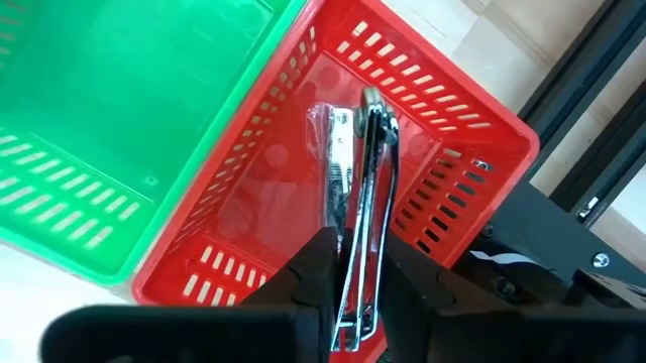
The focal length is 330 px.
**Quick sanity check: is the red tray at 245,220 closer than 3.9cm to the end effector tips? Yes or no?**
no

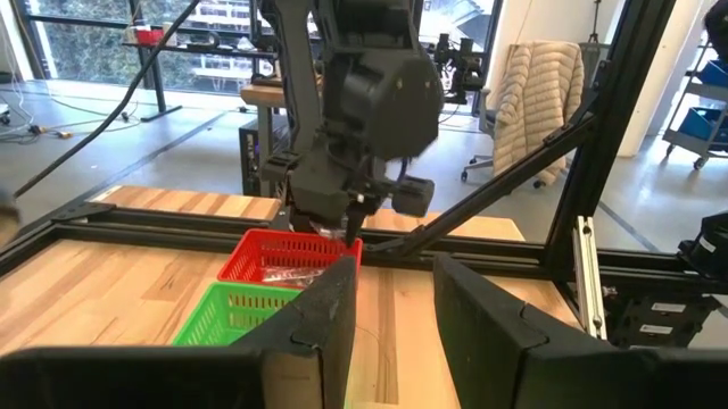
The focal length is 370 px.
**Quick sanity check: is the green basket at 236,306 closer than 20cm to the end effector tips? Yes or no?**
no

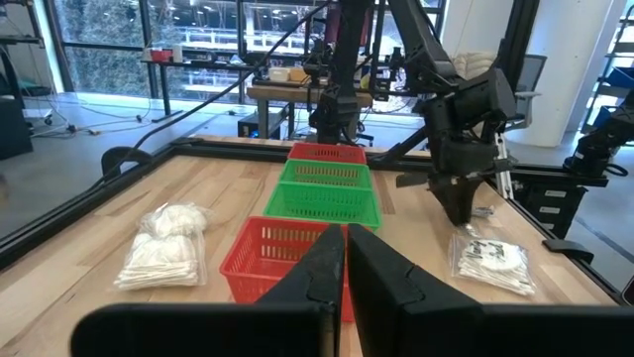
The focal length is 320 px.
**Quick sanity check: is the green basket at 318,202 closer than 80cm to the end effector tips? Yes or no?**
yes

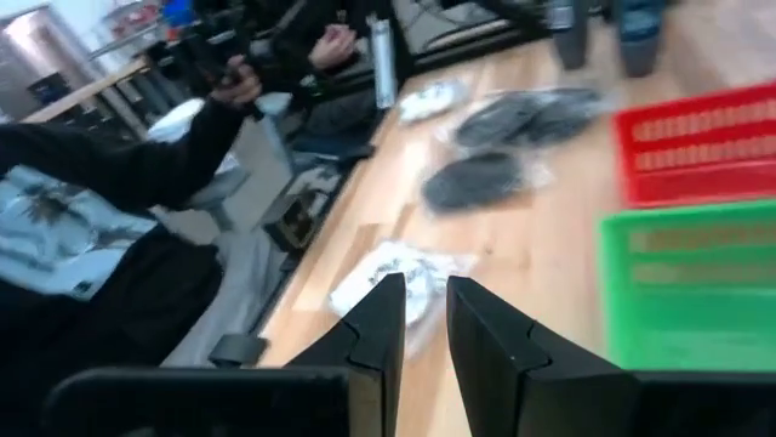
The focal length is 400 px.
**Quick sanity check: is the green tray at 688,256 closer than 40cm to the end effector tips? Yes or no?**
yes

